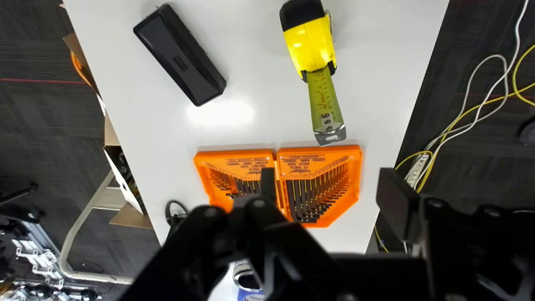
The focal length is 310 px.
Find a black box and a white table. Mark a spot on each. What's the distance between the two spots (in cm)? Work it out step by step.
Black box: at (179, 54), depth ≈ 37.1 cm
White table: at (376, 92), depth ≈ 41.5 cm
Offset across the image ≈ 25.5 cm
Depth offset = 41.5 - 37.1 = 4.4 cm
Straight-line distance = sqrt(offset across the image^2 + depth offset^2) = sqrt(25.5^2 + 4.4^2) = 25.9 cm
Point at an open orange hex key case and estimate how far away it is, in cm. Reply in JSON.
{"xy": [340, 207], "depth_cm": 53.9}
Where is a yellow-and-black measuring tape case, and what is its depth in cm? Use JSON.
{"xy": [309, 42], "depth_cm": 30.3}
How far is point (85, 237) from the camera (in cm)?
242.0
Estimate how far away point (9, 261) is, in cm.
254.2
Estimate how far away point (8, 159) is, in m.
1.929
